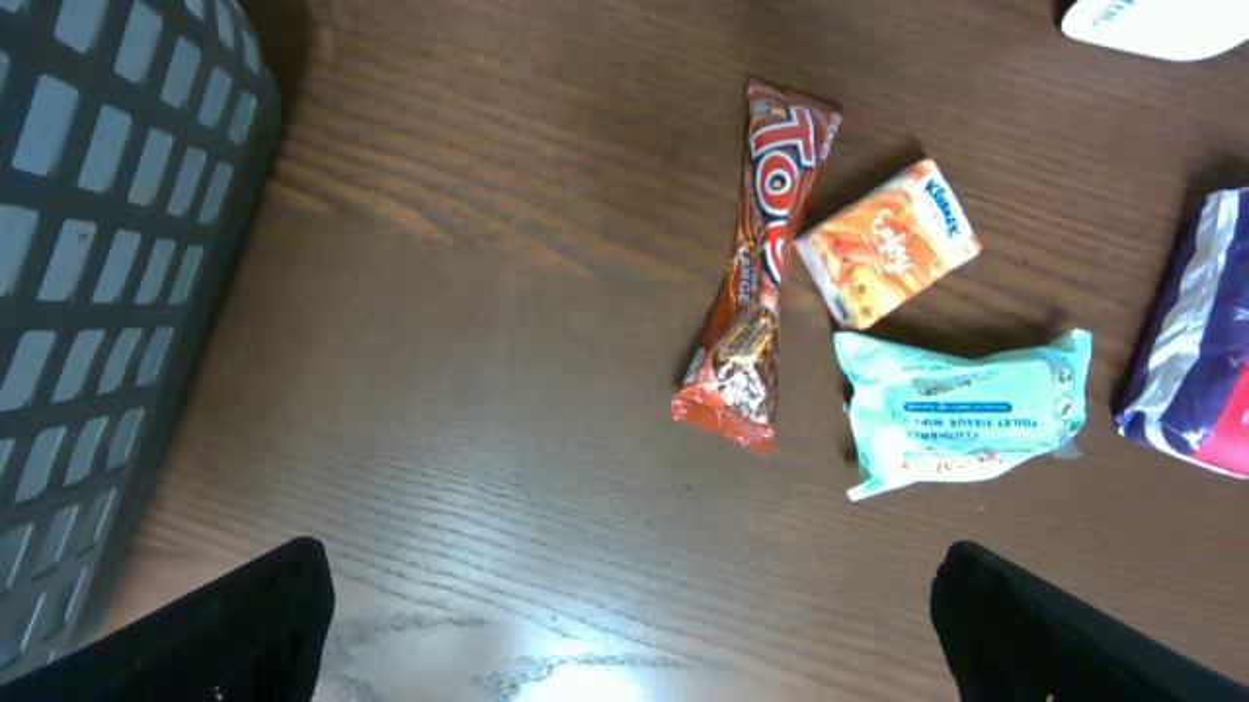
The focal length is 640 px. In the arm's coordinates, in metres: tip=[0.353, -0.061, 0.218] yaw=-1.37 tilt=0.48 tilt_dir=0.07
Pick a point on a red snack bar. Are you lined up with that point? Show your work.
Red snack bar: pixel (726, 396)
Going straight down, the gripper lands at: (595, 425)
Gap right in the picture ~ 0.061 m
Gap up in the picture ~ 0.016 m
Picture right, in the arm's axes = (cos(yaw), sin(yaw)) = (cos(-1.37), sin(-1.37)) = (0.199, -0.980)
Picture up, in the arm's axes = (-sin(yaw), cos(yaw)) = (0.980, 0.199)
Move = gap right * picture right + gap up * picture up = 0.061 * (0.199, -0.980) + 0.016 * (0.980, 0.199) = (0.028, -0.057) m
Goal = tip + move = (0.353, -0.061) + (0.028, -0.057) = (0.381, -0.118) m
Length of the move = sqrt(0.028**2 + (-0.057)**2) = 0.064 m
Lined up (within 0.02 m)? 0.064 >= 0.02, so no
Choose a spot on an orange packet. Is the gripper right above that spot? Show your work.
Orange packet: pixel (879, 252)
Going straight down, the gripper lands at: (595, 425)
Gap right in the picture ~ 0.132 m
Gap up in the picture ~ 0.085 m
Picture right, in the arm's axes = (cos(yaw), sin(yaw)) = (cos(-1.37), sin(-1.37)) = (0.199, -0.980)
Picture up, in the arm's axes = (-sin(yaw), cos(yaw)) = (0.980, 0.199)
Move = gap right * picture right + gap up * picture up = 0.132 * (0.199, -0.980) + 0.085 * (0.980, 0.199) = (0.110, -0.112) m
Goal = tip + move = (0.353, -0.061) + (0.110, -0.112) = (0.463, -0.173) m
Length of the move = sqrt(0.110**2 + (-0.112)**2) = 0.157 m
Lined up (within 0.02 m)? 0.157 >= 0.02, so no
